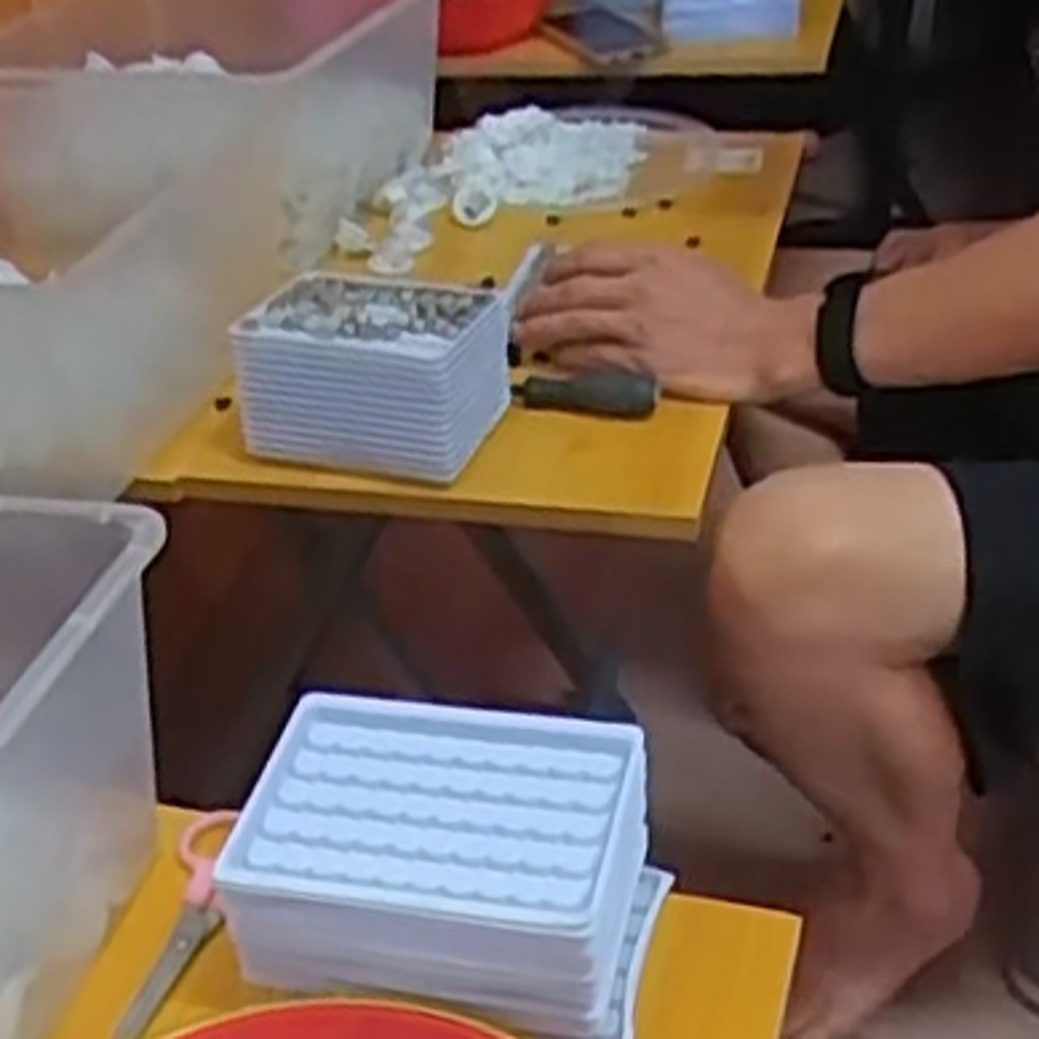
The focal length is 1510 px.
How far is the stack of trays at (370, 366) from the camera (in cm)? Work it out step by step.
Edges: (233, 378), (511, 378)
Physical size ≈ 15.7 cm
Apparent size = 511 - 233 = 278 px
Distance = focal length × physical size / apparent size = 1510 × 15.7 / 278 = 85.3 cm
